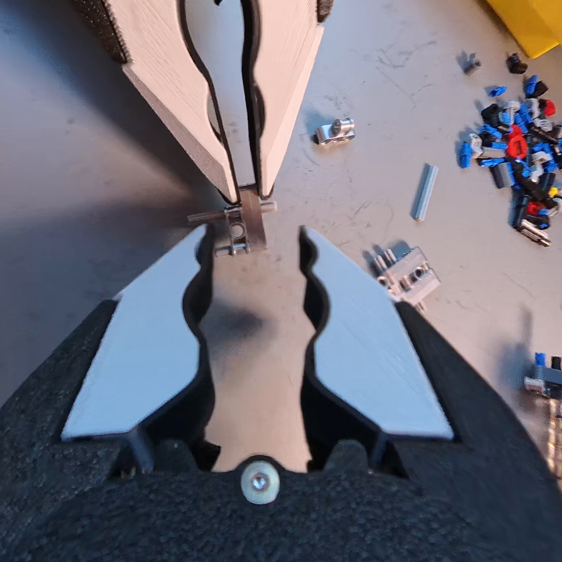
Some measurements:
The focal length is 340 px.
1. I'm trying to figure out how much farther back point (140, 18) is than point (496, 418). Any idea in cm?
2.2
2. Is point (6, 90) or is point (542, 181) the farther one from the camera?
point (542, 181)
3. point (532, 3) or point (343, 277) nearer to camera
point (343, 277)
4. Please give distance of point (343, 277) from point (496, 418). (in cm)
5.1
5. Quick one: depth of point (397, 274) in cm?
18.5
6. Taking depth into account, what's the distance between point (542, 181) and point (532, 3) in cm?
12.1
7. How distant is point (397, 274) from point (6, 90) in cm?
20.2
